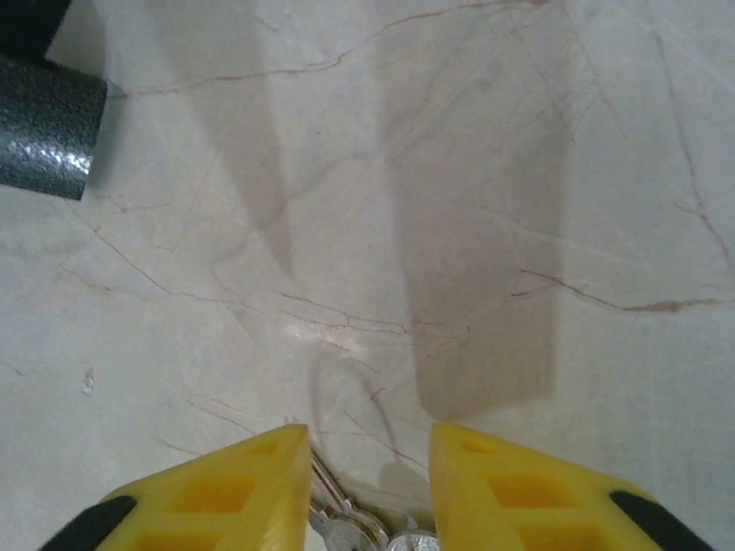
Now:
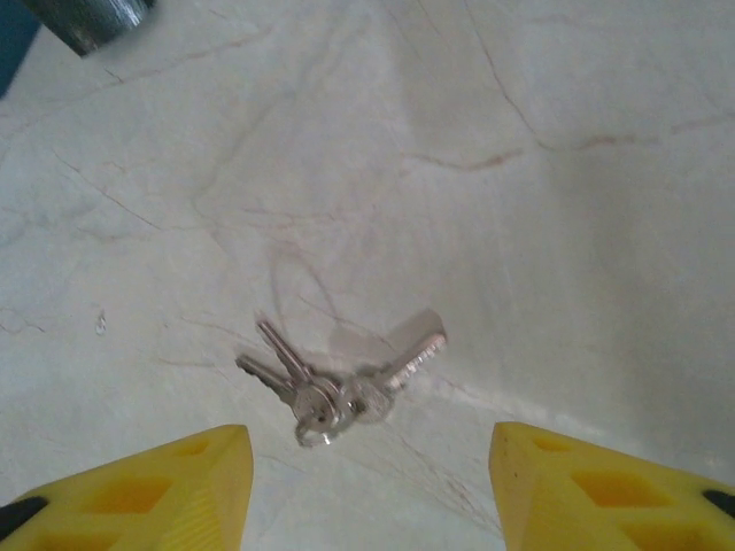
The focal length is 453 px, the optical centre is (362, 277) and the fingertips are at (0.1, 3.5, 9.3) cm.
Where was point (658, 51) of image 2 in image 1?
out of view
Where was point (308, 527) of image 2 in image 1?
out of view
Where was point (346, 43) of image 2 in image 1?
[458, 99]
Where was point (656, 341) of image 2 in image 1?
out of view
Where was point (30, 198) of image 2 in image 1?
[4, 220]
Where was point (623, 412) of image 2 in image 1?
out of view
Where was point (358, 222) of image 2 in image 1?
[443, 342]
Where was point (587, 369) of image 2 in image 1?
out of view
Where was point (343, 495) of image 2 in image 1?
out of view
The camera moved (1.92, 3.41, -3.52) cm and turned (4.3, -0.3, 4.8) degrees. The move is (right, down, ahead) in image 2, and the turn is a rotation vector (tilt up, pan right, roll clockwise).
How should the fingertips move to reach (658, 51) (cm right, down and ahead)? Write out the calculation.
Match in image 1: out of view, so can't triangulate
Estimated depth ≈ 9.2 cm
Right of the camera = (x − centre x) × depth ÷ focal length = (658 − 362) × 9.2 ÷ 453 = 6.0 cm
Down from the camera = (y − centre y) × depth ÷ focal length = (51 − 277) × 9.2 ÷ 453 = -4.6 cm
Offset = (right, down, depth) − fingertips = (6.0, -4.6, 9.2) − (0.1, 3.5, 9.3) = (5.9, -8.1, -0.1) cm
Between the fingers? no
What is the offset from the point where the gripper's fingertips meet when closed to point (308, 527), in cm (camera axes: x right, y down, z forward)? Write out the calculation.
Match in image 1: out of view, so can't triangulate
Estimated depth ≈ 15.5 cm
Right of the camera ≈ -1.9 cm
Down from the camera ≈ 8.7 cm
Offset = (right, down, depth) − fingertips = (-1.9, 8.7, 15.5) − (0.1, 3.5, 9.3) = (-2.0, 5.2, 6.2) cm
Between the fingers? no
